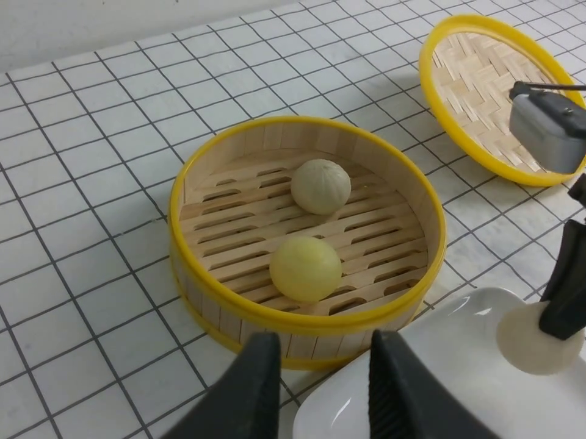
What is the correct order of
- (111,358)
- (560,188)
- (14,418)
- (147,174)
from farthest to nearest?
(560,188) > (147,174) > (111,358) > (14,418)

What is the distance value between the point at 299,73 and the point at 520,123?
377 mm

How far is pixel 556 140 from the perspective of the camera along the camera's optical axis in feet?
0.996

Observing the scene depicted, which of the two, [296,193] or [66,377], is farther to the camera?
[296,193]

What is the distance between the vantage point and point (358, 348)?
0.414 metres

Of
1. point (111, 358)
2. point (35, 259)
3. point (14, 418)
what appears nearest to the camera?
point (14, 418)

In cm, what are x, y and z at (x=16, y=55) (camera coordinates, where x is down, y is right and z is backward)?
(-17.7, -29.7, -60.7)

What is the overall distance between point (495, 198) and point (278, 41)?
0.339 metres

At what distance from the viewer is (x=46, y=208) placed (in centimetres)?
49.7

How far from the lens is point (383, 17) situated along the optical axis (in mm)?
779

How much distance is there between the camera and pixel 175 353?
0.421 meters

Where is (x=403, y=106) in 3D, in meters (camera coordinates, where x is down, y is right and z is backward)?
(-0.135, 0.132, -0.657)

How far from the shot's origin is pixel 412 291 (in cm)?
40.0

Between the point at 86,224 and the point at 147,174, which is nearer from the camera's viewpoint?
the point at 86,224

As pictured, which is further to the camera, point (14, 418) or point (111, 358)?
point (111, 358)

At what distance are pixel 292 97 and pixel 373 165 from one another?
166mm

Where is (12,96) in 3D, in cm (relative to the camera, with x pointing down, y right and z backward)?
(-12.9, -29.2, -58.6)

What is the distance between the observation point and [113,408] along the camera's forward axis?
390 millimetres

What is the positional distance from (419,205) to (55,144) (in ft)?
1.168

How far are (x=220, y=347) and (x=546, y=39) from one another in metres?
0.665

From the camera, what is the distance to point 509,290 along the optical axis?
495 mm

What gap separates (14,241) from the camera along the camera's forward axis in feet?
1.544

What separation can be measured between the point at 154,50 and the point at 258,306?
1.353 feet
